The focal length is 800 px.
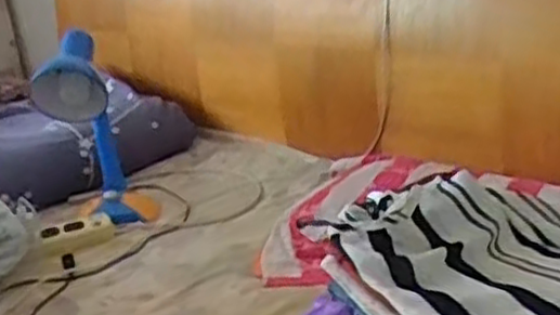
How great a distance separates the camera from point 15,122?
1.783 m

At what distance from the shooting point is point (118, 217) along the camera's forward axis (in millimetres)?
1487

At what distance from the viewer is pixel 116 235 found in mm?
1410

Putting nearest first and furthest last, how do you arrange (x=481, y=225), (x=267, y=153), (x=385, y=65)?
1. (x=481, y=225)
2. (x=385, y=65)
3. (x=267, y=153)

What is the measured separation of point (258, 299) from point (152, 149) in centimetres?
70.0

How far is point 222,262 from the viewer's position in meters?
1.243

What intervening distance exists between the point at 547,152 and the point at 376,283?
24.28 inches

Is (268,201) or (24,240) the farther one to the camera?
(268,201)

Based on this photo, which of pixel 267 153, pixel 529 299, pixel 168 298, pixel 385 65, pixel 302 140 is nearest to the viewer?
pixel 529 299

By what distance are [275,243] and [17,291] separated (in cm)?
40.4

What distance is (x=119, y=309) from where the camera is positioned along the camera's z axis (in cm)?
116.5

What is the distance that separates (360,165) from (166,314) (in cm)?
47.7

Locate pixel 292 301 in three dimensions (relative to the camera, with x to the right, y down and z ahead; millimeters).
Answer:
(18, 197, 1091)

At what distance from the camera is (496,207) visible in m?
0.869

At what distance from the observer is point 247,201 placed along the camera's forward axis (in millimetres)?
1550

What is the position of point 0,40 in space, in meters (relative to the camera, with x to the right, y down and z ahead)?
(-0.874, -0.365, 2.571)

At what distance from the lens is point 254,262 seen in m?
1.251

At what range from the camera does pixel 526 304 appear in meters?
0.738

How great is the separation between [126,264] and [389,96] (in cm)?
55.1

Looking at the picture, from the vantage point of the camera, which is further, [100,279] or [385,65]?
[385,65]

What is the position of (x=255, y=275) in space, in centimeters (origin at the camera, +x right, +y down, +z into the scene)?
(-3.8, 18.1, 123.3)

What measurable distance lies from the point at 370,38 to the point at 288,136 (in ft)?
1.447

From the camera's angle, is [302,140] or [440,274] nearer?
[440,274]
